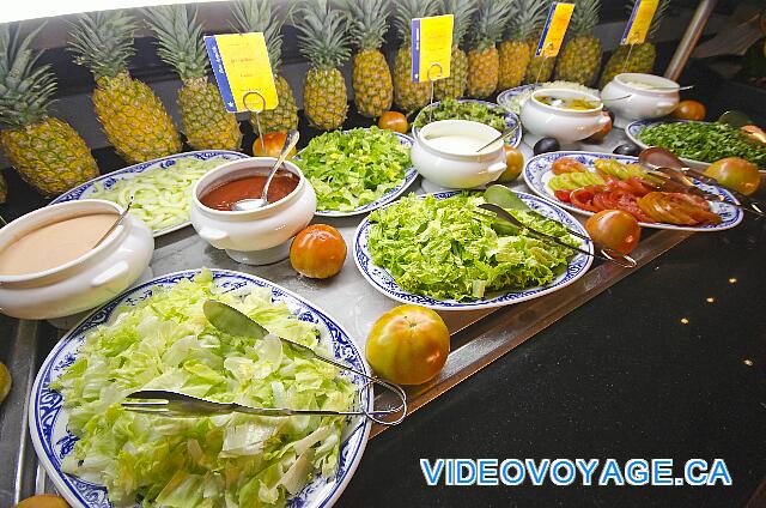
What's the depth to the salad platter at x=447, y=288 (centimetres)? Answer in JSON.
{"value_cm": 63.1}

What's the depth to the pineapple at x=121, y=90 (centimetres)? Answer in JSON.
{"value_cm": 78.6}

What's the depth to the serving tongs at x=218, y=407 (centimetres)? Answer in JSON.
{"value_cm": 44.0}

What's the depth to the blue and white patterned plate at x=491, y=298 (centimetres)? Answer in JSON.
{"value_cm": 62.8}

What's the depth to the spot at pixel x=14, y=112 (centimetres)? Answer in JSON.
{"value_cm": 72.7}

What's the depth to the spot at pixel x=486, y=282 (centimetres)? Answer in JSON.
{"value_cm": 62.8}

